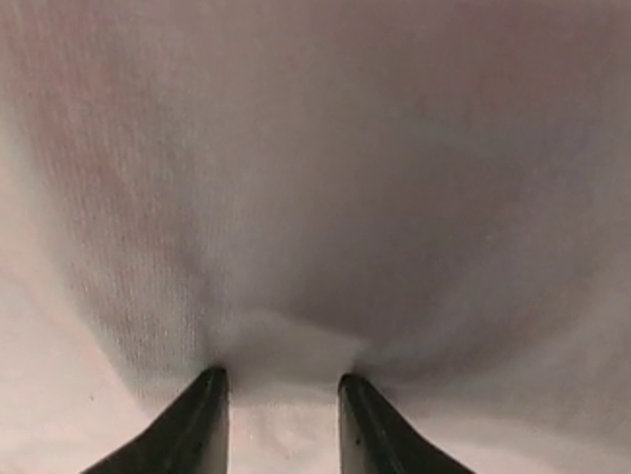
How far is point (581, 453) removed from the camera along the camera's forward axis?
157mm

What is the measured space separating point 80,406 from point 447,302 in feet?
0.336

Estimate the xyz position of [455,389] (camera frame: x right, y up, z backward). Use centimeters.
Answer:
(2.6, -2.9, -14.4)

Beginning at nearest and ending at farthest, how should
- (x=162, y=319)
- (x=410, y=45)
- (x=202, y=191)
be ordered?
(x=410, y=45) < (x=202, y=191) < (x=162, y=319)

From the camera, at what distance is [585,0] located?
80 mm

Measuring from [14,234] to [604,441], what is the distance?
0.120 m

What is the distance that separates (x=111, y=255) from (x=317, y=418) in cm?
6.0

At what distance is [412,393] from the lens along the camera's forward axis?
14.7 centimetres

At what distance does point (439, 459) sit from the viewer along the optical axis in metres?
0.095

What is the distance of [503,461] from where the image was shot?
0.166 meters

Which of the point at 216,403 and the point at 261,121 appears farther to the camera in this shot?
the point at 216,403

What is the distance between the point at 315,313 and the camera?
0.130 meters

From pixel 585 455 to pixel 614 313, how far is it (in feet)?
0.167

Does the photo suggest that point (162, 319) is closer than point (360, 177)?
No

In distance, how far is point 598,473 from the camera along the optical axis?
0.530 feet

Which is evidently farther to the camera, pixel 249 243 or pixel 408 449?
pixel 249 243

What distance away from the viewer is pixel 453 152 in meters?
0.099

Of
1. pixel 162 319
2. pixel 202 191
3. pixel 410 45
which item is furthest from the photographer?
pixel 162 319

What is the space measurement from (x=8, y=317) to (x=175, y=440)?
0.242 feet

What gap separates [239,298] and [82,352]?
50 millimetres

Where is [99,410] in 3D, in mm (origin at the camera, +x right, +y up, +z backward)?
(-52, -42, -180)

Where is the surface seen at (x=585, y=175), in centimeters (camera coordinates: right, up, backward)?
(3.4, 0.8, -10.0)

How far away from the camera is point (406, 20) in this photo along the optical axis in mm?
85
